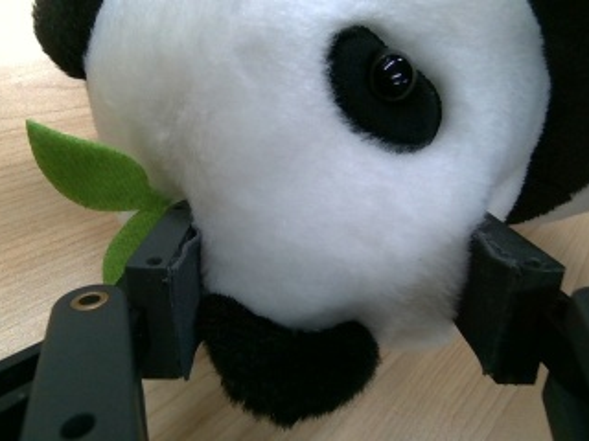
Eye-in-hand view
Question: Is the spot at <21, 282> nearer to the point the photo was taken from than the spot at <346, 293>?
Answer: No

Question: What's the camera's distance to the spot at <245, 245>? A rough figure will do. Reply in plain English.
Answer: That's 4 inches.

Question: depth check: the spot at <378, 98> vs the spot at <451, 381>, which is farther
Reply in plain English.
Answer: The spot at <451, 381>.

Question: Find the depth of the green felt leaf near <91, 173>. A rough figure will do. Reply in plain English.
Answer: Its depth is about 4 inches.

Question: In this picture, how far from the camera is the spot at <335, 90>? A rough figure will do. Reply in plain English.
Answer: About 3 inches from the camera.

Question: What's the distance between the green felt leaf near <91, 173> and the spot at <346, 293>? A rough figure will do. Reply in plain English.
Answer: That's roughly 3 inches.

